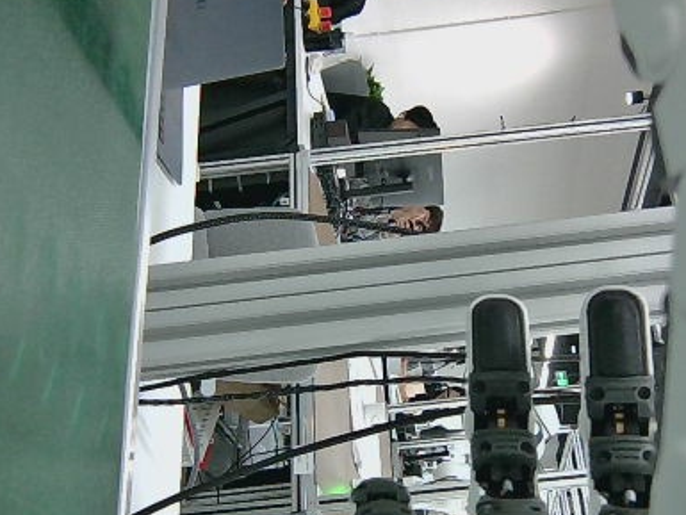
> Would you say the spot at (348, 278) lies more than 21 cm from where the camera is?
Yep.
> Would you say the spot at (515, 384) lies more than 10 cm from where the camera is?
Yep.
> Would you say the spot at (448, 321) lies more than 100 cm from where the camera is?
Nope.
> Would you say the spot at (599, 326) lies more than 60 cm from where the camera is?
Nope.
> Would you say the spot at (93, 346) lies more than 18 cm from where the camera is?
Yep.
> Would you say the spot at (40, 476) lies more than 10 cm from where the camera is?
Yep.
